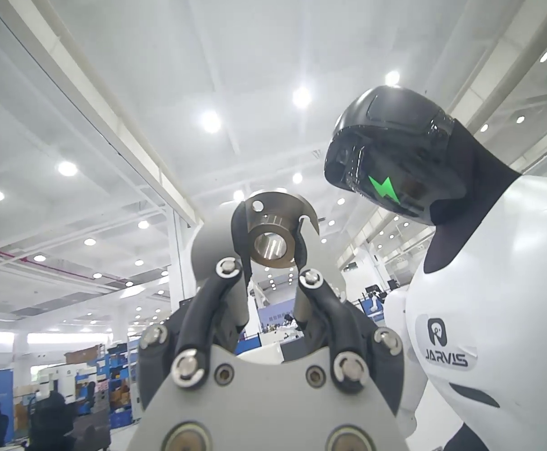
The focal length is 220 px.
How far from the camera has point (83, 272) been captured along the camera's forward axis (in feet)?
20.298

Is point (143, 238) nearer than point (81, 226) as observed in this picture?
No

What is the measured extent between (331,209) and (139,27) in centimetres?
681.7

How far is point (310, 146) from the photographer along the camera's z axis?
213.08 inches

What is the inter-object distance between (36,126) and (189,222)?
11.961ft

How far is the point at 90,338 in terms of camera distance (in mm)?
6140

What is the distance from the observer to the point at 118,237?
19.448 feet

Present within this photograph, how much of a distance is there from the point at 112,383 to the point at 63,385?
234.0 centimetres

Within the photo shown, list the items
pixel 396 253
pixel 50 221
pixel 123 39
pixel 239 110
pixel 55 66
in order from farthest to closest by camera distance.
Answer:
1. pixel 396 253
2. pixel 50 221
3. pixel 239 110
4. pixel 123 39
5. pixel 55 66

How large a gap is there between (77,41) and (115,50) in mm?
514

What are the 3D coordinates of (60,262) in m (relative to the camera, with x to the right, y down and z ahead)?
(-5.987, 1.036, 5.644)

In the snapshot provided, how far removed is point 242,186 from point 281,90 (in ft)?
8.639

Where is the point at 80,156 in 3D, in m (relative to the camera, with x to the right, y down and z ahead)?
(-3.721, -1.327, 3.902)

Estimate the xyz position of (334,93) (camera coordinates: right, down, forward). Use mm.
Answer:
(1250, -2716, 4375)

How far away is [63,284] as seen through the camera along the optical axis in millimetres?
5932

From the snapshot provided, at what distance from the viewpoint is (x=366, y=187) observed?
36.7 centimetres

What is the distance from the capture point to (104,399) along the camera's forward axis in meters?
4.173

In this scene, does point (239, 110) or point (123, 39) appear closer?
point (123, 39)

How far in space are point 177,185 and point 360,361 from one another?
6010 millimetres

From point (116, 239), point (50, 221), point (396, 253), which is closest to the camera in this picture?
point (50, 221)

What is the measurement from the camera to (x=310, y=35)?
3453 mm

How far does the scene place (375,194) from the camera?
364mm

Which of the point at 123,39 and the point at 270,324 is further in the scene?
the point at 270,324
